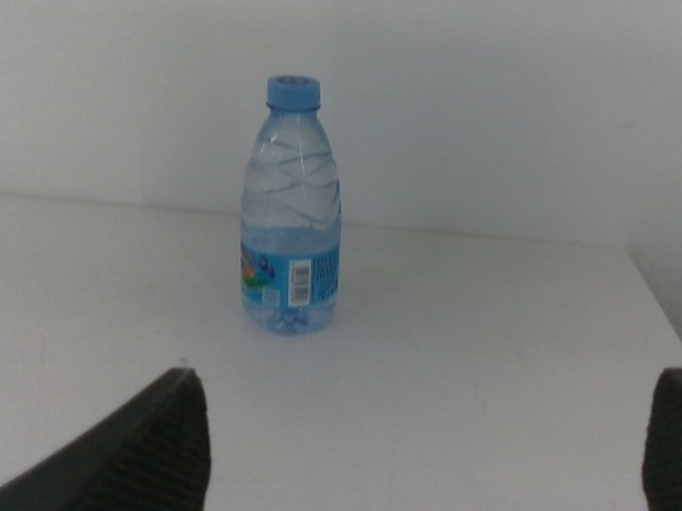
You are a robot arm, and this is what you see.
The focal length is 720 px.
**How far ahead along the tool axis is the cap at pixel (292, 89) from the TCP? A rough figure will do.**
327 millimeters

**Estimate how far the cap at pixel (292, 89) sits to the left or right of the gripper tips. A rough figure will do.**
66 millimeters to the left

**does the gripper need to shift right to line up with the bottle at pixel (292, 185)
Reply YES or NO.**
NO

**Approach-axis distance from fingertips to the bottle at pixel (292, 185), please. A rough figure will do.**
323 millimeters

